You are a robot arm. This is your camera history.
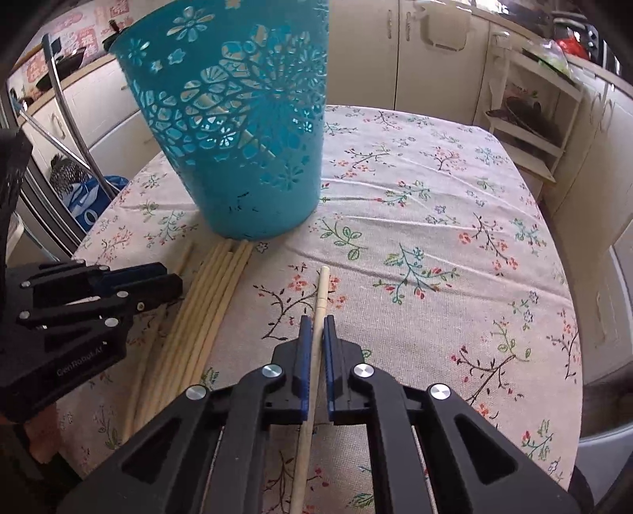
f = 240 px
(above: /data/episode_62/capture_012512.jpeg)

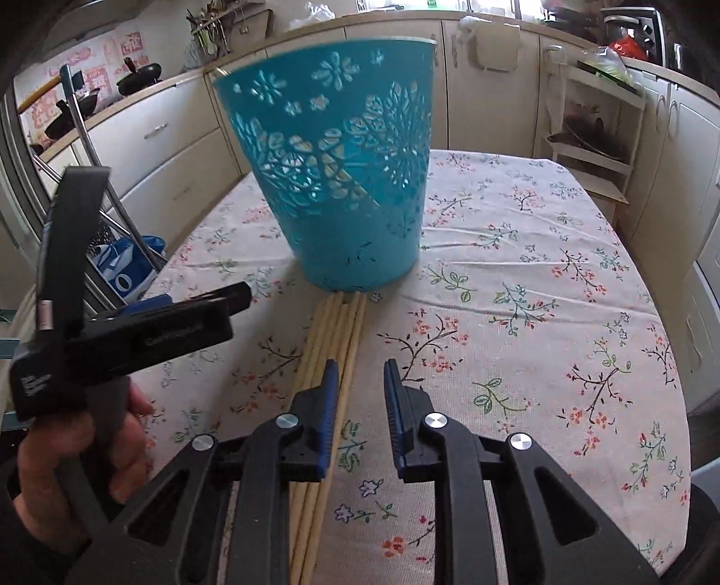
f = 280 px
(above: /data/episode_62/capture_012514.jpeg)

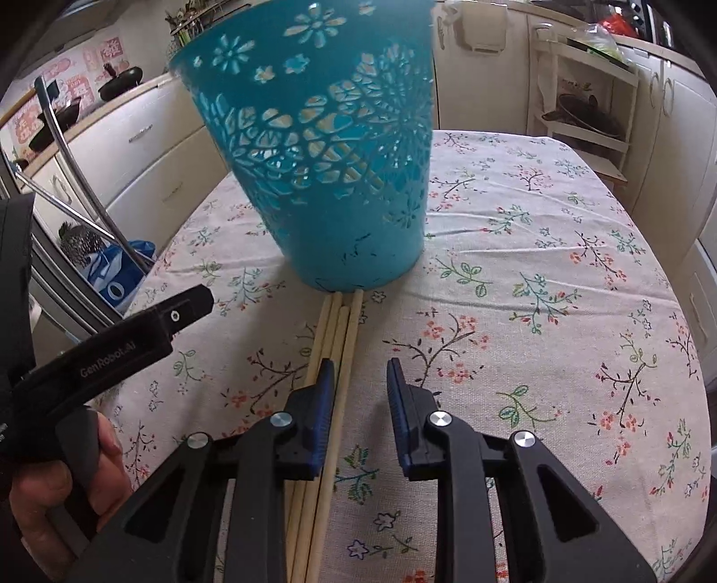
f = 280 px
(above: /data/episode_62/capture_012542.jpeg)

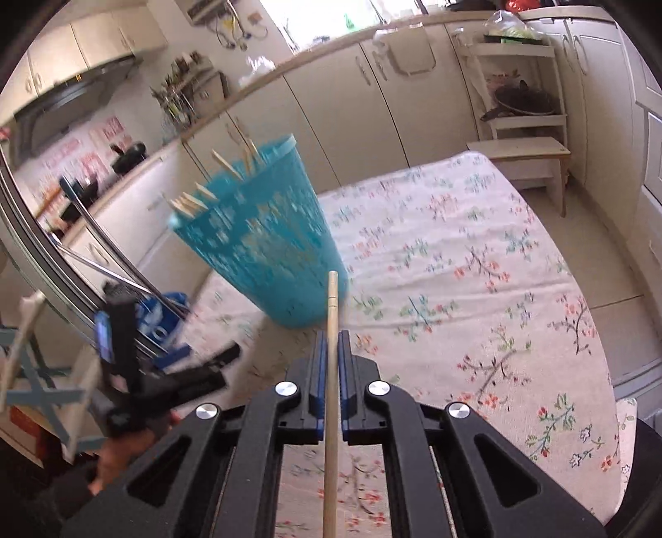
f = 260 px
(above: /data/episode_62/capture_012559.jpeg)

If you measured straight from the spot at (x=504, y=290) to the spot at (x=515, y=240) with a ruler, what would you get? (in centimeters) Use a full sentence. The distance separating the spot at (x=504, y=290) and the spot at (x=515, y=240) is roughly 6 cm.
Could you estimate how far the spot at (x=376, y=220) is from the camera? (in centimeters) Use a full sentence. The camera sees the spot at (x=376, y=220) at a depth of 33 cm.
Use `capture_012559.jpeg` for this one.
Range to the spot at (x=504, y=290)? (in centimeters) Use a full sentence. Relative to the camera, the spot at (x=504, y=290) sits at a depth of 18 cm.
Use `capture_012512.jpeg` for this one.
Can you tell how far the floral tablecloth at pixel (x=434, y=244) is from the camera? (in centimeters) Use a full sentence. The distance from the camera to the floral tablecloth at pixel (x=434, y=244) comes out to 16 cm.
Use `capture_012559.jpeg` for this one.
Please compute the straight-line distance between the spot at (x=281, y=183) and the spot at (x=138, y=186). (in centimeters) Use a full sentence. The distance from the spot at (x=281, y=183) to the spot at (x=138, y=186) is 133 cm.
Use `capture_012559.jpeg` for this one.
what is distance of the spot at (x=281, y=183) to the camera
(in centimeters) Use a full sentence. The spot at (x=281, y=183) appears at a camera distance of 17 cm.
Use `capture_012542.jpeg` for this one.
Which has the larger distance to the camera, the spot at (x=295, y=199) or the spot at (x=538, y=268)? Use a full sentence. Between the spot at (x=295, y=199) and the spot at (x=538, y=268), the object deeper in the scene is the spot at (x=538, y=268).
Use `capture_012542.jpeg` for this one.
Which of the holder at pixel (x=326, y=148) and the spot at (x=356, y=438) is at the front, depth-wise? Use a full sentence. Of the holder at pixel (x=326, y=148) and the spot at (x=356, y=438), the shallower in depth is the holder at pixel (x=326, y=148).
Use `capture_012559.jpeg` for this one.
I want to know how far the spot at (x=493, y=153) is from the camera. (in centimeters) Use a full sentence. The distance between the lens and the spot at (x=493, y=153) is 62 cm.
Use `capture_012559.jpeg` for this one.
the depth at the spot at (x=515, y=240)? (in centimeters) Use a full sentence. The distance from the camera to the spot at (x=515, y=240) is 21 cm.
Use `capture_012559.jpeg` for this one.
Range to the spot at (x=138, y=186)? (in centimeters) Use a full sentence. The photo places the spot at (x=138, y=186) at a depth of 97 cm.
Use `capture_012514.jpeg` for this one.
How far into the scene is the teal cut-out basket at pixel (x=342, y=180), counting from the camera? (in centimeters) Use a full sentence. The depth at the teal cut-out basket at pixel (x=342, y=180) is 13 cm.
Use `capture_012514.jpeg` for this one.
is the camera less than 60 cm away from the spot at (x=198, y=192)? nope
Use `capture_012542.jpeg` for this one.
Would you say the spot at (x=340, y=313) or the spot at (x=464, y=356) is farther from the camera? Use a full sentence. Of the spot at (x=340, y=313) and the spot at (x=464, y=356), the camera is farther from the spot at (x=340, y=313).
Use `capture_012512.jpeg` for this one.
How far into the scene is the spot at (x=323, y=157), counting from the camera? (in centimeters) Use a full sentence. The depth at the spot at (x=323, y=157) is 23 cm.
